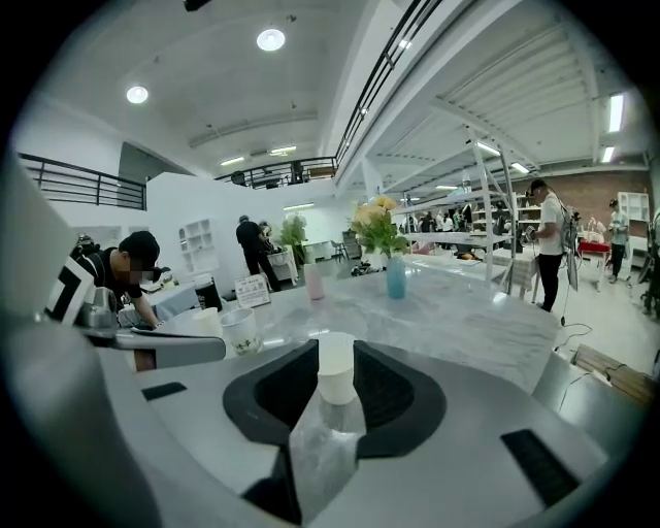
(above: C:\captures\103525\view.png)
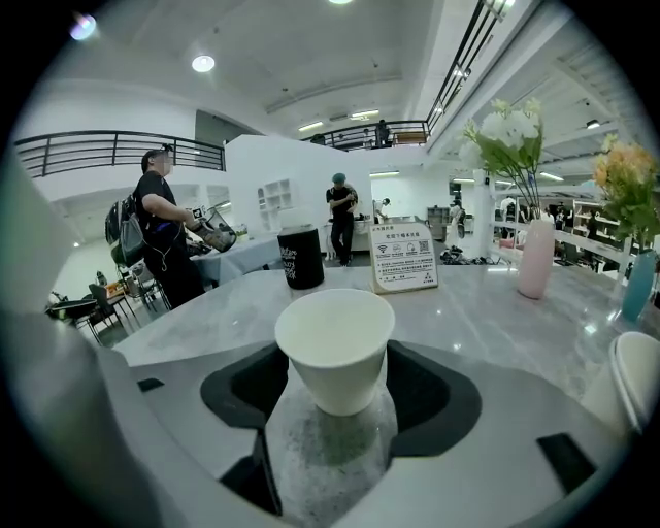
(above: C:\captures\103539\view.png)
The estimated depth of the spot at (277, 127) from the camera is 15 feet.
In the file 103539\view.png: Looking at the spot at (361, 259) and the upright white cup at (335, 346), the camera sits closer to the upright white cup at (335, 346).
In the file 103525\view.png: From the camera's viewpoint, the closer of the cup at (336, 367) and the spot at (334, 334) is the cup at (336, 367).
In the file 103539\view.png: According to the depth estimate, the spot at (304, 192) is 10 feet from the camera.
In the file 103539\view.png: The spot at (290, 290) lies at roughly 1 foot from the camera.
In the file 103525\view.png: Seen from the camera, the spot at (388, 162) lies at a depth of 10 feet.
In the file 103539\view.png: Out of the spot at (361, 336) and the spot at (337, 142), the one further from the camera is the spot at (337, 142).
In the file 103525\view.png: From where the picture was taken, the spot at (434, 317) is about 1 foot away.
